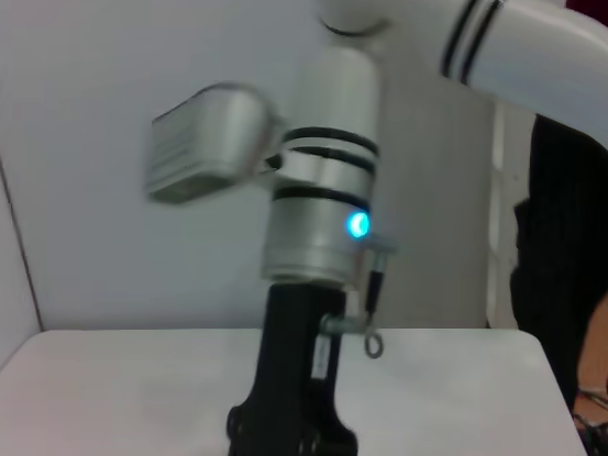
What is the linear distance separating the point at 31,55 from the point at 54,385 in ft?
1.149

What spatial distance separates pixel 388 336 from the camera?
76.6cm

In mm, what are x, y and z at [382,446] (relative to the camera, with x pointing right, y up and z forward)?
(69, -195, 603)

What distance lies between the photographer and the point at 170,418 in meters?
0.655

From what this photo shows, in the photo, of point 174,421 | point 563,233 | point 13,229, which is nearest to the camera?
point 174,421

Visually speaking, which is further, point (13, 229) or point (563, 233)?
point (563, 233)

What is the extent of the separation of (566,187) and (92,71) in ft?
2.261

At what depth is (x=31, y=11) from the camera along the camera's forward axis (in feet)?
2.228

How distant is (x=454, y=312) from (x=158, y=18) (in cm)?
51.1

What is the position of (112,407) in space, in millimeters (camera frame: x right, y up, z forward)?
(-193, -181, 675)

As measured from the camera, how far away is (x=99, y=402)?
0.684 m

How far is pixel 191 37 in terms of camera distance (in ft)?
2.267

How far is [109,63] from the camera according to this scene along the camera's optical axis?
0.700m

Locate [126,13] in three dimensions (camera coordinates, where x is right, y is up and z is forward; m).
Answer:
(-0.180, 0.219, 0.681)

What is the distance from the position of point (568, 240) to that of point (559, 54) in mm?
720

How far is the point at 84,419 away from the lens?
661mm

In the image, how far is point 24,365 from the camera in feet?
2.482

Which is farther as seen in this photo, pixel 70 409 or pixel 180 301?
pixel 180 301

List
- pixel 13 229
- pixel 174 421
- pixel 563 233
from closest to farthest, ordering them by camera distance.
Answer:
pixel 174 421
pixel 13 229
pixel 563 233

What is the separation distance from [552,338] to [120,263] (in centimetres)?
75.0

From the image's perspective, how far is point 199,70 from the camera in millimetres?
704

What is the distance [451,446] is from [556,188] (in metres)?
0.544
